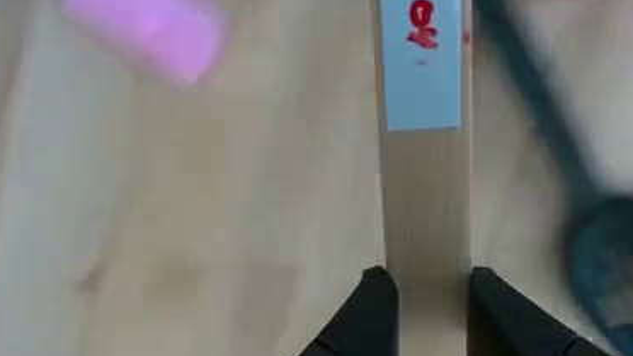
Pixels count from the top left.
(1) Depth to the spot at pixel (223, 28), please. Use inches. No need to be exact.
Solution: 10in
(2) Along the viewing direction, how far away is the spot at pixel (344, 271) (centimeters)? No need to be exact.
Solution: 27cm
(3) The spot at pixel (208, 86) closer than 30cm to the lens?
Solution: yes
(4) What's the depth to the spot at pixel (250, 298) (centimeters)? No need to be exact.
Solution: 27cm
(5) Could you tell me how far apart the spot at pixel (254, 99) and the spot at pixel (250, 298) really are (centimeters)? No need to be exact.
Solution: 9cm
